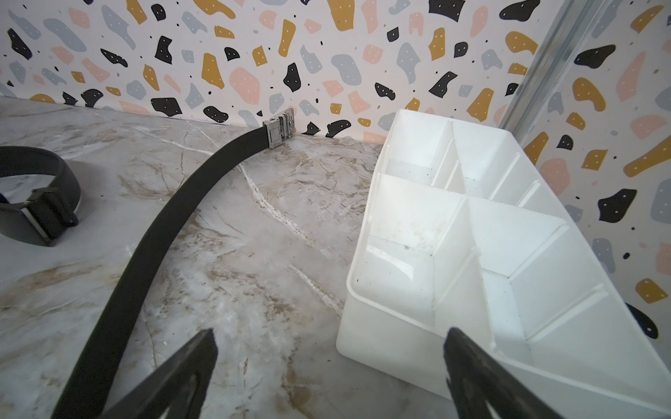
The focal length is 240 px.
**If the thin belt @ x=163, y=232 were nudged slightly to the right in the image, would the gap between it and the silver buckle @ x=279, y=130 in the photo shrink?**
Yes

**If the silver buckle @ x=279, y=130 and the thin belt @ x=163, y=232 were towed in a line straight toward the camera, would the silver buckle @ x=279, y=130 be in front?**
No

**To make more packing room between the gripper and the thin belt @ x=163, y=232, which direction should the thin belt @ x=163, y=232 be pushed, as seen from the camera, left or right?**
Left

